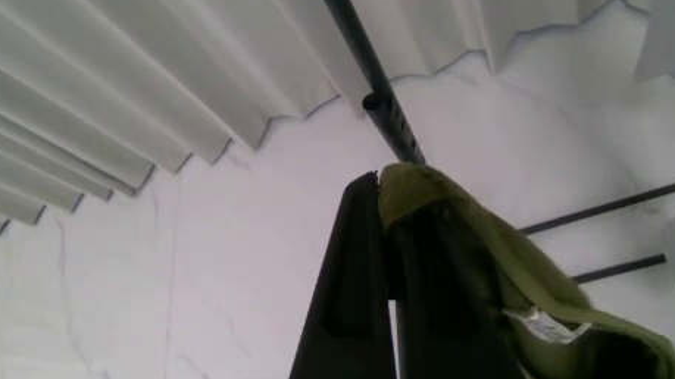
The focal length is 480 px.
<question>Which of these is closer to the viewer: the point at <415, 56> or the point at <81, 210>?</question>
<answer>It looks like the point at <415, 56> is nearer.</answer>
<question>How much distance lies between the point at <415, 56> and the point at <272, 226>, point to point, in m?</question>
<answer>Best guess: 0.67 m.</answer>
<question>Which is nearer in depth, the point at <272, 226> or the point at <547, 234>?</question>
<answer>The point at <547, 234> is nearer.</answer>
